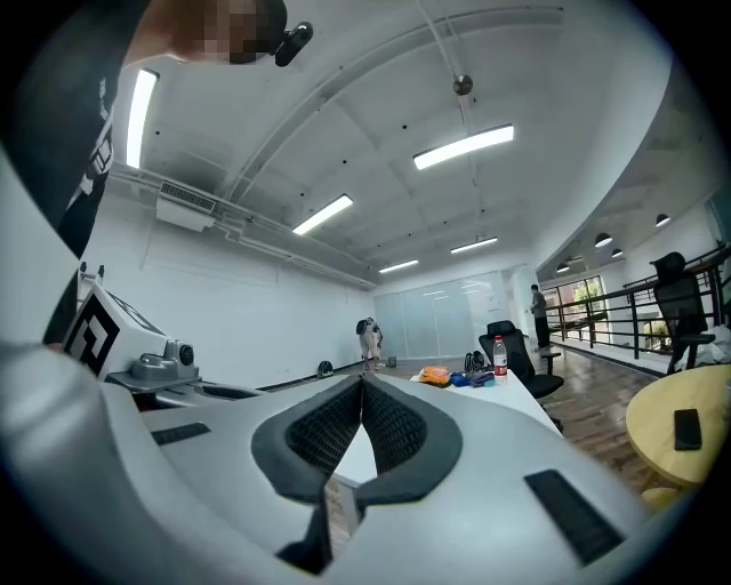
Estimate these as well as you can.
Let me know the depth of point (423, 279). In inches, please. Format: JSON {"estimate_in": 222.3}
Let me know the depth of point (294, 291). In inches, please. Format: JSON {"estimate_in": 158.7}
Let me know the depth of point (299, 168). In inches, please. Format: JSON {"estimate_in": 97.0}
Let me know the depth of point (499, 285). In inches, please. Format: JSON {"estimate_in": 171.2}
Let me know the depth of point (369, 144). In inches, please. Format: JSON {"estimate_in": 86.9}
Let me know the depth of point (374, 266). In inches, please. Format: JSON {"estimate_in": 245.1}
